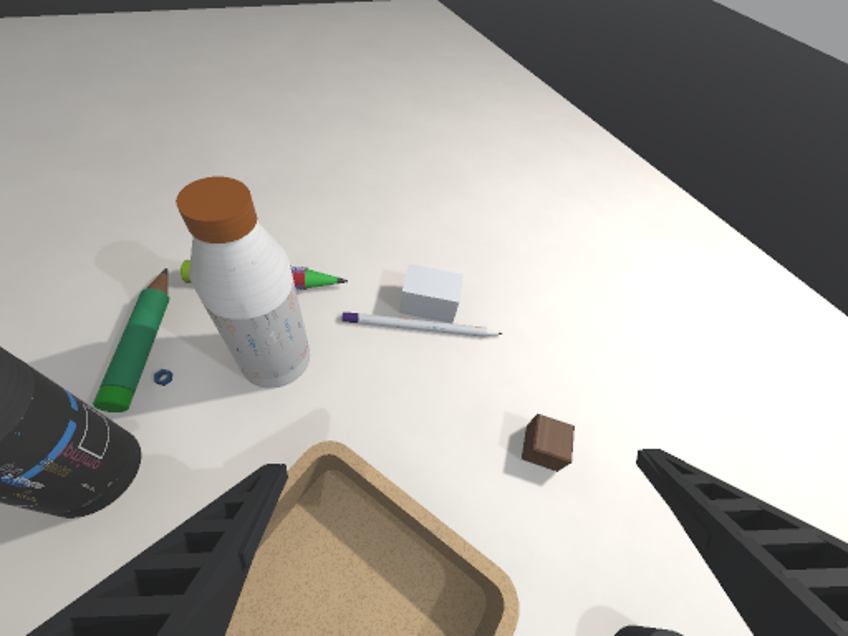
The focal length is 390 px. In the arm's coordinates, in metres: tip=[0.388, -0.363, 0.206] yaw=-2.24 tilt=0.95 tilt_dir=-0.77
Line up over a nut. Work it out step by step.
Nut: pixel (159, 375)
Where the gripper would land, going straight down: (420, 518)
Offset right in the image ~ -0.173 m
Offset up in the image ~ 0.096 m
Image right, in the arm's axes = (cos(yaw), sin(yaw)) = (cos(-2.24), sin(-2.24)) = (-0.620, -0.784)
Image up, in the arm's axes = (-sin(yaw), cos(yaw)) = (0.784, -0.620)
Move = offset right * image right + offset up * image up = -0.173 * (-0.620, -0.784) + 0.096 * (0.784, -0.620) = (0.183, 0.076) m
New position = tip + move = (0.388, -0.363) + (0.183, 0.076) = (0.571, -0.287) m
Length of the move = sqrt(0.183**2 + 0.076**2) = 0.198 m
Lined up to begin with (within 0.02 m)? 0.198 >= 0.02, so no
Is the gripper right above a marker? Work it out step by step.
Marker: pixel (133, 348)
Where the gripper would land, going straight down: (420, 518)
Offset right in the image ~ -0.187 m
Offset up in the image ~ 0.108 m
Image right, in the arm's axes = (cos(yaw), sin(yaw)) = (cos(-2.24), sin(-2.24)) = (-0.620, -0.784)
Image up, in the arm's axes = (-sin(yaw), cos(yaw)) = (0.784, -0.620)
Move = offset right * image right + offset up * image up = -0.187 * (-0.620, -0.784) + 0.108 * (0.784, -0.620) = (0.201, 0.080) m
New position = tip + move = (0.388, -0.363) + (0.201, 0.080) = (0.589, -0.283) m
Length of the move = sqrt(0.201**2 + 0.080**2) = 0.216 m
Lined up (within 0.02 m)? 0.216 >= 0.02, so no
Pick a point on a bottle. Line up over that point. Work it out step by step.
Bottle: pixel (244, 282)
Where the gripper would land, going straight down: (420, 518)
Offset right in the image ~ -0.091 m
Offset up in the image ~ 0.095 m
Image right, in the arm's axes = (cos(yaw), sin(yaw)) = (cos(-2.24), sin(-2.24)) = (-0.620, -0.784)
Image up, in the arm's axes = (-sin(yaw), cos(yaw)) = (0.784, -0.620)
Move = offset right * image right + offset up * image up = -0.091 * (-0.620, -0.784) + 0.095 * (0.784, -0.620) = (0.131, 0.012) m
New position = tip + move = (0.388, -0.363) + (0.131, 0.012) = (0.519, -0.351) m
Length of the move = sqrt(0.131**2 + 0.012**2) = 0.132 m
Lined up to begin with (within 0.02 m)? 0.132 >= 0.02, so no
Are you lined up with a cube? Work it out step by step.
Cube: pixel (549, 443)
Where the gripper would land, going straight down: (420, 518)
Offset right in the image ~ 0.086 m
Offset up in the image ~ 0.044 m
Image right, in the arm's axes = (cos(yaw), sin(yaw)) = (cos(-2.24), sin(-2.24)) = (-0.620, -0.784)
Image up, in the arm's axes = (-sin(yaw), cos(yaw)) = (0.784, -0.620)
Move = offset right * image right + offset up * image up = 0.086 * (-0.620, -0.784) + 0.044 * (0.784, -0.620) = (-0.019, -0.095) m
New position = tip + move = (0.388, -0.363) + (-0.019, -0.095) = (0.369, -0.458) m
Length of the move = sqrt((-0.019)**2 + (-0.095)**2) = 0.097 m
Lined up (within 0.02 m)? 0.097 >= 0.02, so no
